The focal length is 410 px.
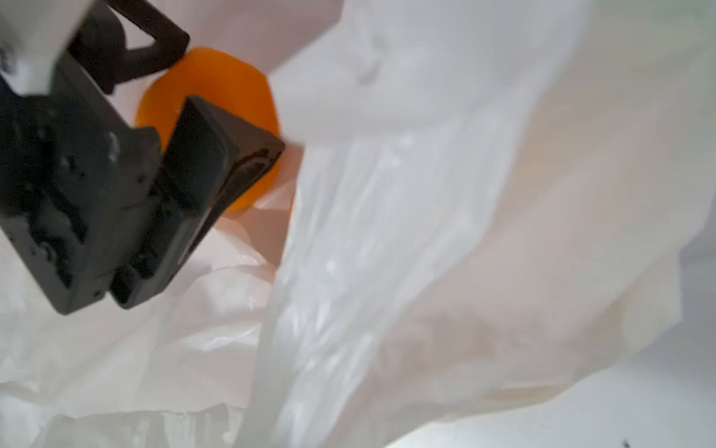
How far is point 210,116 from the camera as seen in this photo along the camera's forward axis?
10.7cm

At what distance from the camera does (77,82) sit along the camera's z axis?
0.085m

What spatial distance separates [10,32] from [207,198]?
0.055 meters

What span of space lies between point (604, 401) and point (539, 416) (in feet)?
0.089

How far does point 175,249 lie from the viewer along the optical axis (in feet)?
0.384

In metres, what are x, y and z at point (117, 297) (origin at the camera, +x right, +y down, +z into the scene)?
(-0.080, 0.023, 0.124)

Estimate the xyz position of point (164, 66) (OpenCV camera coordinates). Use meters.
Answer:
(-0.091, -0.069, 0.185)

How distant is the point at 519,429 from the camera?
205mm

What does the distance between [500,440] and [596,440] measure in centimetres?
3.9

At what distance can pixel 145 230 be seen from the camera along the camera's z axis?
0.112 meters

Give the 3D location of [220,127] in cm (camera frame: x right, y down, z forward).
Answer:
(-3.7, -2.4, 10.6)

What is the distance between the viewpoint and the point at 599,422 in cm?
20.3

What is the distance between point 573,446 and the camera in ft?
0.665

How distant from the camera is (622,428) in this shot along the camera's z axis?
7.95 inches

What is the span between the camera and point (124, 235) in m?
0.105

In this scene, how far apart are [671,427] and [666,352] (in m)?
0.030
